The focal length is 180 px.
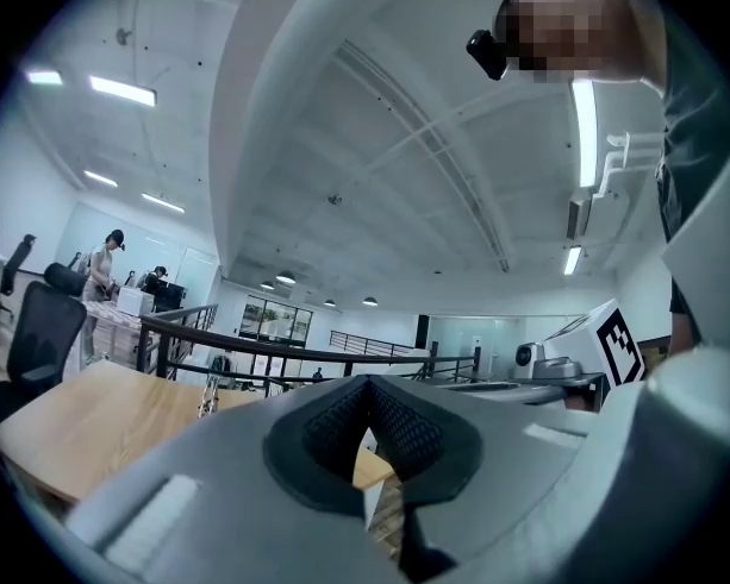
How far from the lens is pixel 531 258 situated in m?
3.60

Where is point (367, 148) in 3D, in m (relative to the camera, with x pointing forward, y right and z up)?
(2.134, 0.030, 2.043)

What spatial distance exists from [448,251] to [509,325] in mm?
3552

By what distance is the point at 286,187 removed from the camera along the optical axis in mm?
3101

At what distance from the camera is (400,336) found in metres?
6.56

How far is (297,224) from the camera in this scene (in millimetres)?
4392

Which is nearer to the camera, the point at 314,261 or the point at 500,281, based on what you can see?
the point at 500,281

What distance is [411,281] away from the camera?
20.614 feet

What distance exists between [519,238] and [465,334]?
13.528 ft

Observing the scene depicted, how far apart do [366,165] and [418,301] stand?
4605 mm

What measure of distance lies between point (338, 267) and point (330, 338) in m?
3.07

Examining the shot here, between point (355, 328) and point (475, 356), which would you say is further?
point (355, 328)

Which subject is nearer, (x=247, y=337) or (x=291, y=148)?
(x=291, y=148)

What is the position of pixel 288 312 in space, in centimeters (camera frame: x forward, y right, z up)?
(736.6, -326.6, -87.7)

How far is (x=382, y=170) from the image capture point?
249.0cm

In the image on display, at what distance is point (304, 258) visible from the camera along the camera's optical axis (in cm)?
649.2

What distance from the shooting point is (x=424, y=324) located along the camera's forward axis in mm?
6812
